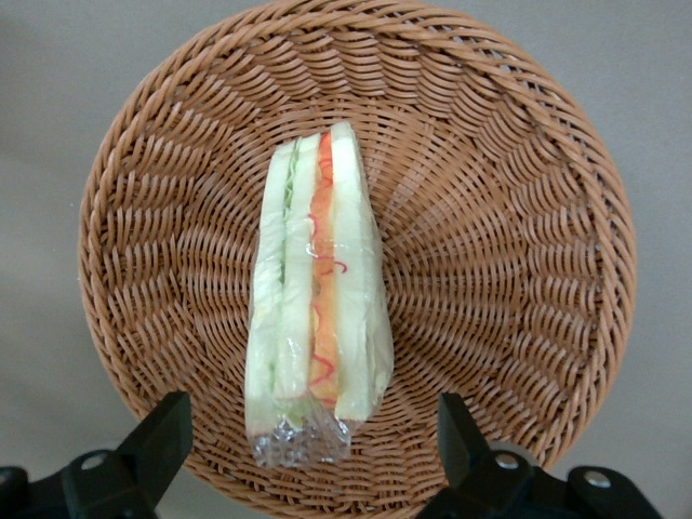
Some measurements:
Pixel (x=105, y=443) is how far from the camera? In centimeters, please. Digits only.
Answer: 33.2
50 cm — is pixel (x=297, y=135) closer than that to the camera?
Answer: Yes.
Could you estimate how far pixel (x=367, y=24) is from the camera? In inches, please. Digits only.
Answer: 7.3
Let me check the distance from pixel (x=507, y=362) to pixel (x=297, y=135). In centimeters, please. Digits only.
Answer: 18.6
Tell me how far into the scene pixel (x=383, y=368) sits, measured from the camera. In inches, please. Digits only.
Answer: 7.0
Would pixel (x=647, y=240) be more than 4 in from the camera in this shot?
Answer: Yes.
